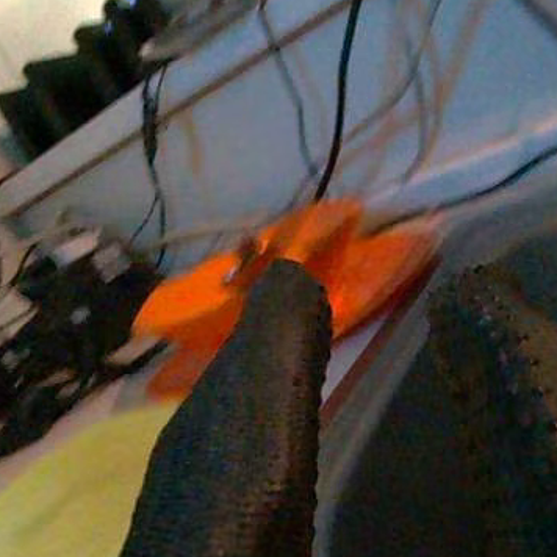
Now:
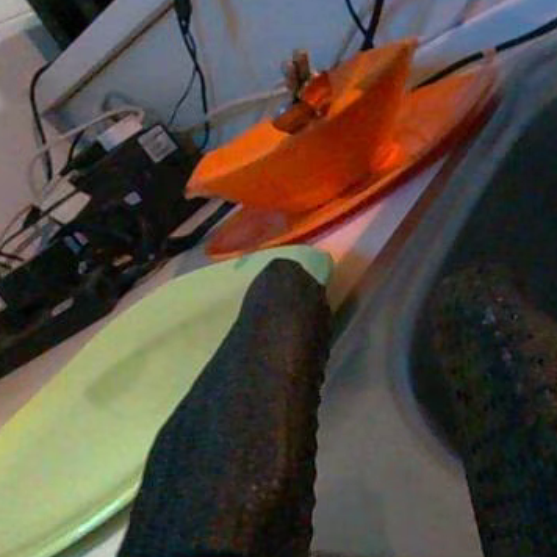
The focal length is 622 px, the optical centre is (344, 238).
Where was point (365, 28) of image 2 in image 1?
[320, 176]
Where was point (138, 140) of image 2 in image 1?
[92, 257]
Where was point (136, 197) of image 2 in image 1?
[82, 316]
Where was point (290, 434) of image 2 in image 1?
on the gripper
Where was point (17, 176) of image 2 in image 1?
out of view
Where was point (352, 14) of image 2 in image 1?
[309, 163]
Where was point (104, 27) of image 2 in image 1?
[71, 147]
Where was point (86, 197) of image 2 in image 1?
[32, 311]
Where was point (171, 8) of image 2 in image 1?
[139, 137]
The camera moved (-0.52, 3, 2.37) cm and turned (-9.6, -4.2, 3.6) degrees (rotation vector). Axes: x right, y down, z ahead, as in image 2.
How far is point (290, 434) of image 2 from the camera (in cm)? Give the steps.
Same point in image 1: it moves with the camera, so can't triangulate
Depth by eye ~ 6.5 cm
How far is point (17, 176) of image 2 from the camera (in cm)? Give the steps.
Same point in image 1: out of view, so can't triangulate
Depth by eye ~ 84.8 cm
